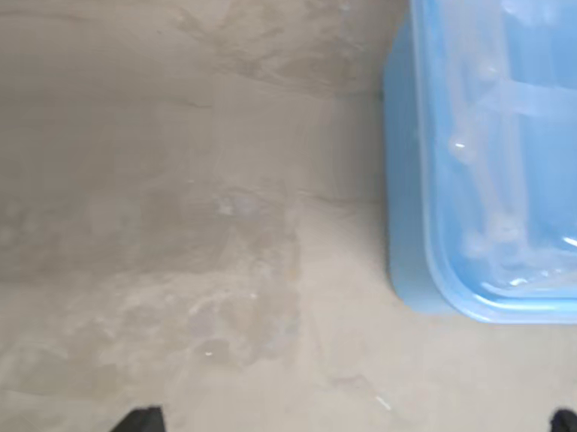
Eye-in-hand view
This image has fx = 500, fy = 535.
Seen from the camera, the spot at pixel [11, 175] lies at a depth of 244mm.
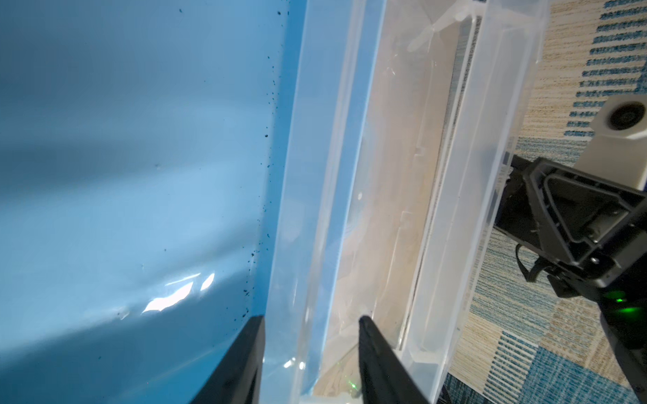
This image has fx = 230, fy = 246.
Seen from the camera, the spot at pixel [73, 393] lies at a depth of 111mm.
